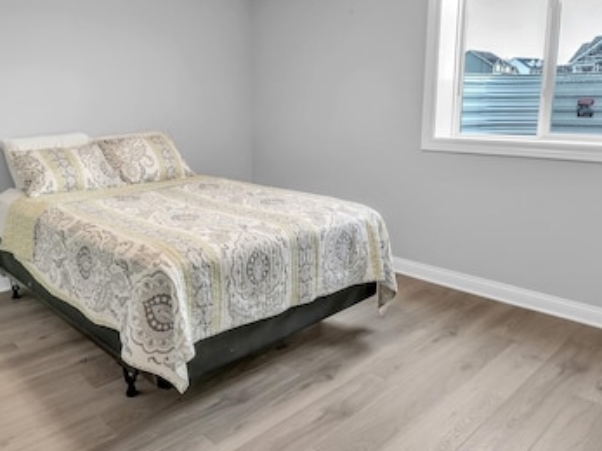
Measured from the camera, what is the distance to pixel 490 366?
264 centimetres

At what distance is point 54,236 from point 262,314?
42.6 inches

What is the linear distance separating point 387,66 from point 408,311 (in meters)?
1.65

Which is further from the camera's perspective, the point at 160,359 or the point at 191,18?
the point at 191,18

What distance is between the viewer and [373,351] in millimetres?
2714

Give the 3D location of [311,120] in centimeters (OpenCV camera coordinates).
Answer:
(7, -85, 418)

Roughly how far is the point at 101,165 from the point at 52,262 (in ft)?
3.10

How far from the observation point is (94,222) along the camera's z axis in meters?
2.31

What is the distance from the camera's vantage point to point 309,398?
2279 mm

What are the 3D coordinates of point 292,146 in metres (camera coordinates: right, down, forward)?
(-0.09, -0.67, 4.36)

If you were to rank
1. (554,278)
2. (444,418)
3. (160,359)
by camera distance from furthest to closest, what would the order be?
(554,278)
(444,418)
(160,359)

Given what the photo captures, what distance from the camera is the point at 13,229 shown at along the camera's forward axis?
273 centimetres

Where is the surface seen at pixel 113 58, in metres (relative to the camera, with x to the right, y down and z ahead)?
(-1.34, -1.20, 3.45)

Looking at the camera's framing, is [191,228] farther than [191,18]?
No

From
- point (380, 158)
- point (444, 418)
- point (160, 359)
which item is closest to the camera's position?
point (160, 359)

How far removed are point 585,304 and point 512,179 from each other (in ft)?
2.51

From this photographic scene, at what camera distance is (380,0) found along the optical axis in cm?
358

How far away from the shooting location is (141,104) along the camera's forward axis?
12.2 ft

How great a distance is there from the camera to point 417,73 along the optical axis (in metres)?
3.52

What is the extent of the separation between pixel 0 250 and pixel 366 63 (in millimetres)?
2780

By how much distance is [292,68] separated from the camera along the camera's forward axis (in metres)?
4.21

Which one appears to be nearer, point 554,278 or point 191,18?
point 554,278

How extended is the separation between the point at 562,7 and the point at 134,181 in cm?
272
